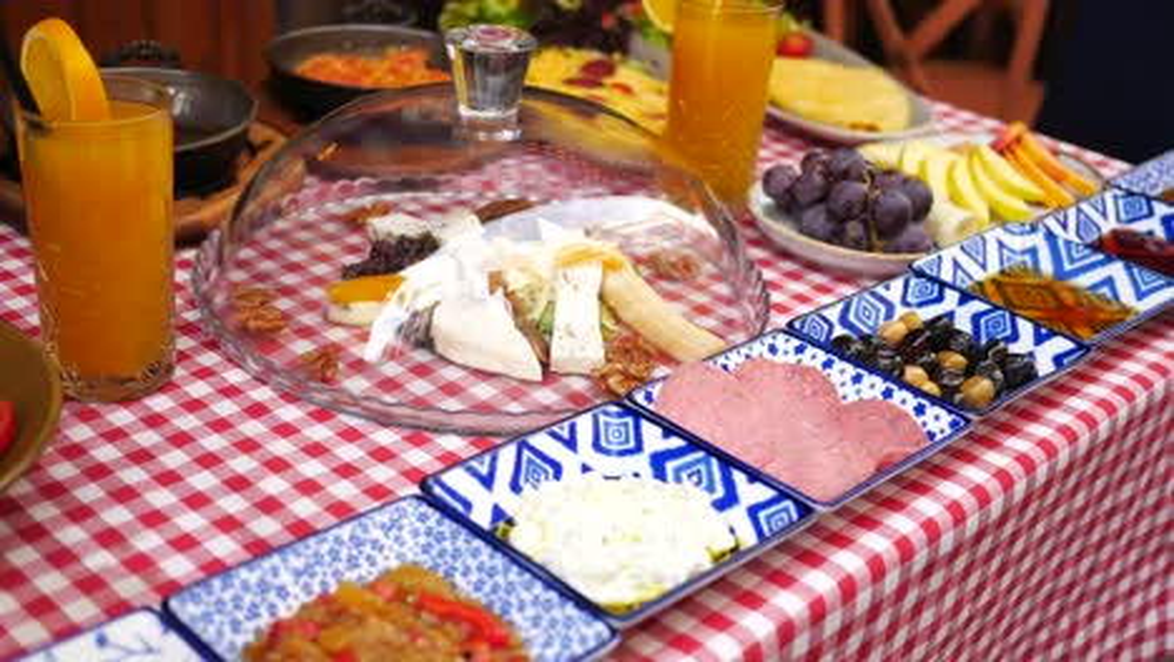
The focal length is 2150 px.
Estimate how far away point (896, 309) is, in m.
1.187
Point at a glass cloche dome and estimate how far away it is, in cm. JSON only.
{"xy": [475, 257], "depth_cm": 112.4}
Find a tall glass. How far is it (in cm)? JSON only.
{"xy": [104, 241], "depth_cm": 101.8}
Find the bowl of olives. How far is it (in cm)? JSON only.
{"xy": [941, 342], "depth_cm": 113.1}
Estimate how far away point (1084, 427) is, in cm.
110.6
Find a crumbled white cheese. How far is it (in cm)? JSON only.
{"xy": [620, 535], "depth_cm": 94.3}
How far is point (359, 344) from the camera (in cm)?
110.4
